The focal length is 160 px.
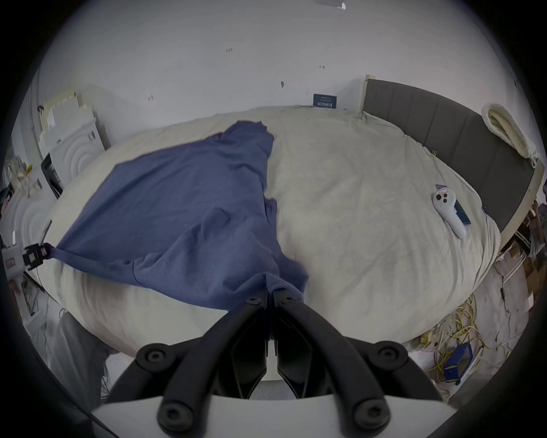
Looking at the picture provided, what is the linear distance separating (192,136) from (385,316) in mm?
763

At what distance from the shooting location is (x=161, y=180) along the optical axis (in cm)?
31.9

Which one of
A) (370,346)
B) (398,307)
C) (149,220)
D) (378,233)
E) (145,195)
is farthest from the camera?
(145,195)

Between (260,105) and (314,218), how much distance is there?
41.53 inches

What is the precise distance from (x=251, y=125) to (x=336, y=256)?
476 mm

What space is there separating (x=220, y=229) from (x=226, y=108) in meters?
1.087

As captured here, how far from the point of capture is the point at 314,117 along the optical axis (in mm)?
658

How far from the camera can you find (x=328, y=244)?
21.1 centimetres

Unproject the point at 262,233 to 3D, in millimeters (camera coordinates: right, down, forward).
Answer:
(-14, 17, 196)

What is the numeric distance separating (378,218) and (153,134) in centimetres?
115.9

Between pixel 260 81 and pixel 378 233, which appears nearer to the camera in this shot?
pixel 378 233

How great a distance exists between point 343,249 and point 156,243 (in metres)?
0.277

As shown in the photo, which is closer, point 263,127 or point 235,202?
point 235,202

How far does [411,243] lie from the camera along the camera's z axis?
20.2 cm

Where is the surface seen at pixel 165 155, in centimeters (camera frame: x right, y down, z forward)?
(-33.4, -19.7, 40.3)

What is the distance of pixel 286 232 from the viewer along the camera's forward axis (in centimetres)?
22.5

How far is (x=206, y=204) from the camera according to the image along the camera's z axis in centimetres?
25.7

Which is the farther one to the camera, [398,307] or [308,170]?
[308,170]

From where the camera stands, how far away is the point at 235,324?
6.4 cm

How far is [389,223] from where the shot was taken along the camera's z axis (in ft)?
0.759

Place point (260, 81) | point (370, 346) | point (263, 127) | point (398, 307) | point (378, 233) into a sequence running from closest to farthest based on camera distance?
point (370, 346) < point (398, 307) < point (378, 233) < point (263, 127) < point (260, 81)

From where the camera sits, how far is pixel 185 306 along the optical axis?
0.153 meters

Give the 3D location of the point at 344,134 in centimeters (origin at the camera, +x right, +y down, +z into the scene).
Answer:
(25.6, -30.6, 49.6)
